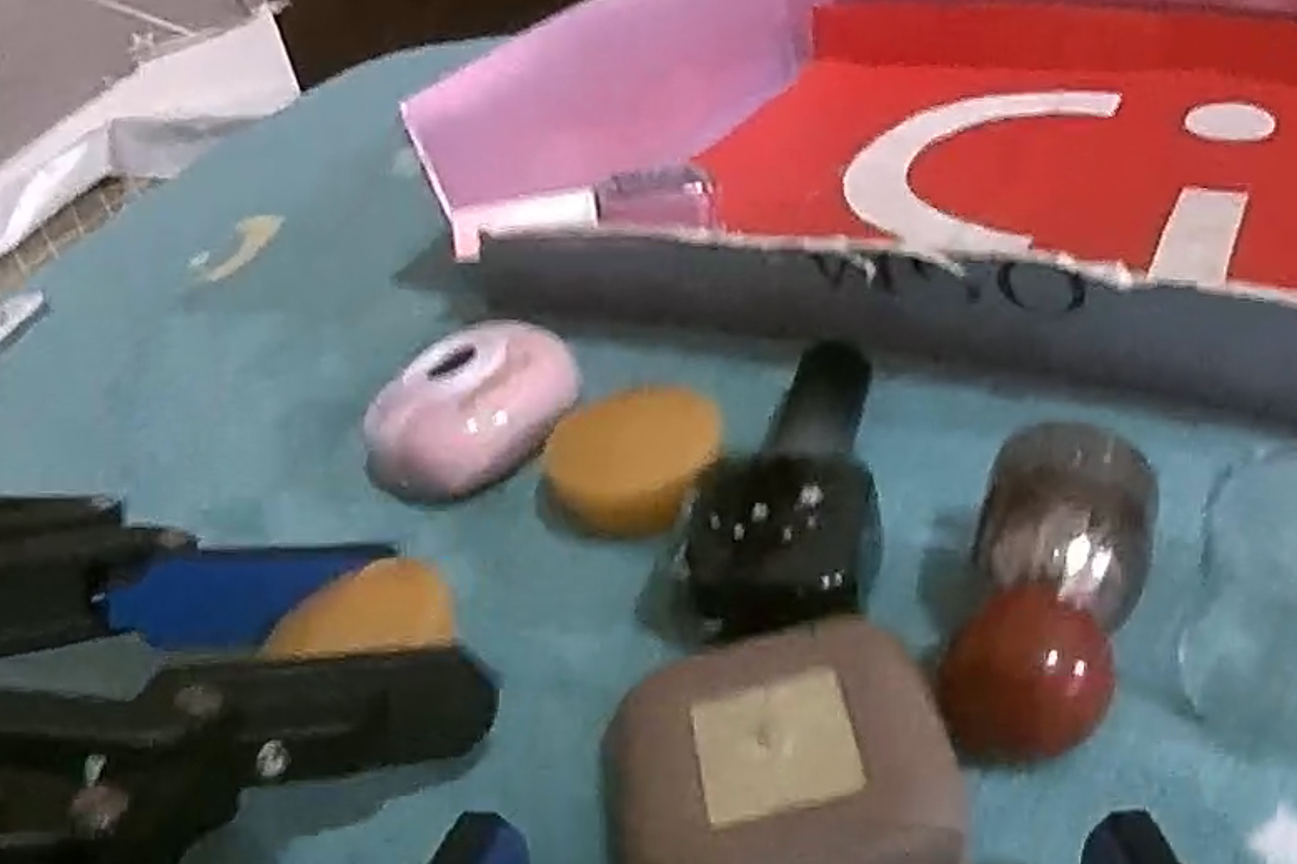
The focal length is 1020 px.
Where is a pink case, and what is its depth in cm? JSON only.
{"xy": [467, 412], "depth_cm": 21.4}
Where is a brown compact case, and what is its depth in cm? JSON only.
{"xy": [783, 803], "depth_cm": 13.5}
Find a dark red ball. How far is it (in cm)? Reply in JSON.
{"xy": [1024, 686], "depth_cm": 14.2}
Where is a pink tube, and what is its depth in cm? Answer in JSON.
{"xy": [616, 195], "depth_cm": 26.8}
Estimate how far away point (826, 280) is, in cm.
21.5
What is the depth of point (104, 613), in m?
0.151
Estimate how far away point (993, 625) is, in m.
0.147
